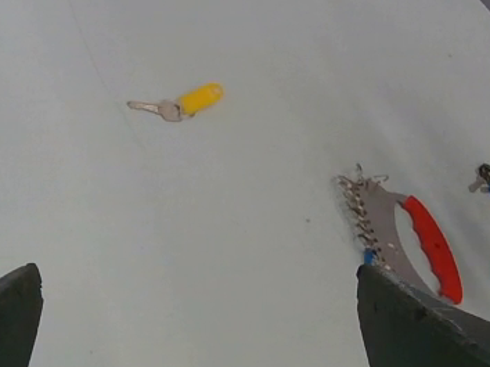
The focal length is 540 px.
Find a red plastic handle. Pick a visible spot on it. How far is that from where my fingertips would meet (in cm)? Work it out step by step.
Where the fingertips would meet: pixel (195, 278), depth ≈ 14.9 cm
Red plastic handle: pixel (433, 241), depth ≈ 51.4 cm
Forward = object depth - fingertip depth = 51.4 - 14.9 = 36.5 cm
Right of the fingertips ≈ 22.3 cm
Down from the fingertips ≈ 0.8 cm
Distance = √(forward² + right² + down²) = √(36.5² + 22.3² + 0.8²) = 42.8 cm
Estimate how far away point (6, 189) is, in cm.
41.2
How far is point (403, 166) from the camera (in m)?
0.569
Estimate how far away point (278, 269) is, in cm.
44.7
